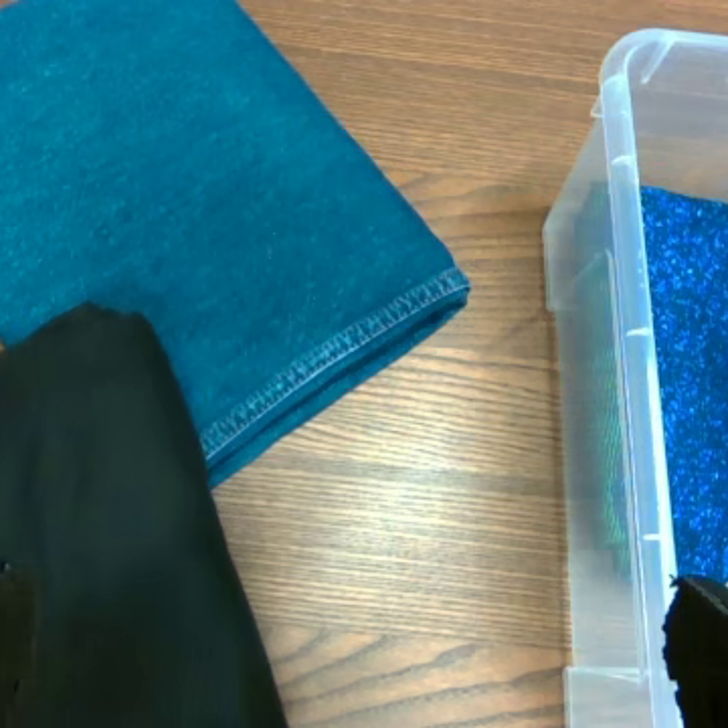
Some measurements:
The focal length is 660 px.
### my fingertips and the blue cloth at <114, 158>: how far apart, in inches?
About 12.9 inches straight-line.

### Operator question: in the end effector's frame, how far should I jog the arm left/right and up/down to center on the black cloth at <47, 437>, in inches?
The gripper should go 5.2 inches to the left and 3.3 inches down.

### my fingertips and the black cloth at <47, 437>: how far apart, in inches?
About 9.3 inches straight-line.

